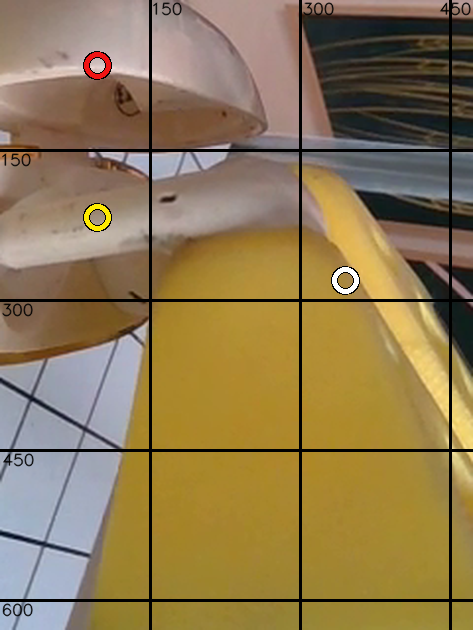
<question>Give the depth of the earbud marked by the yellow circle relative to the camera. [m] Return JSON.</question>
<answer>{"estimate_m": 0.07}</answer>
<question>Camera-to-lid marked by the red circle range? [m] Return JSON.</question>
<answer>{"estimate_m": 0.07}</answer>
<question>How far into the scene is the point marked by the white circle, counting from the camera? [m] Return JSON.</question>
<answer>{"estimate_m": 0.06}</answer>
